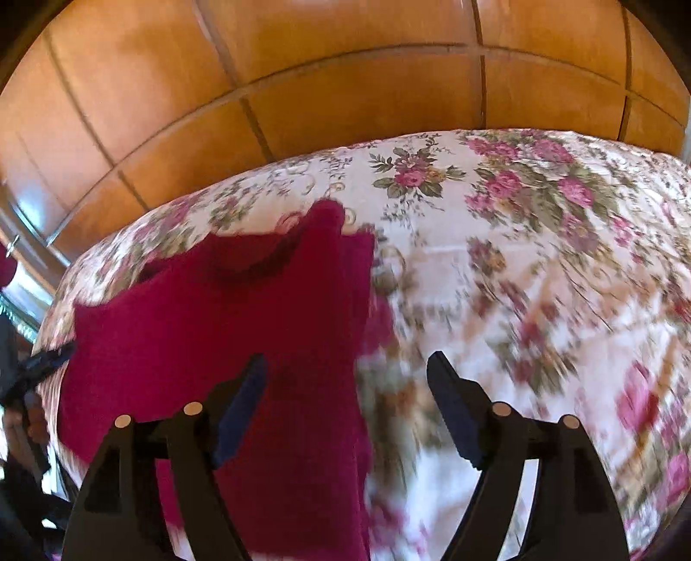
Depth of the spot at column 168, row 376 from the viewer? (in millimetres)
Roughly 164mm from the viewpoint.
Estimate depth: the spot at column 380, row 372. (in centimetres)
15.9cm or so.
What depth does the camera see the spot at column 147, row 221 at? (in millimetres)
Its depth is about 415mm.
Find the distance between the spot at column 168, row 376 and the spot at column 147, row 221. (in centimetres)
Somewhere around 41.9cm.
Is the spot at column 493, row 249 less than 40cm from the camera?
yep
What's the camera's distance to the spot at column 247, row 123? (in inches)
Roughly 14.4in.
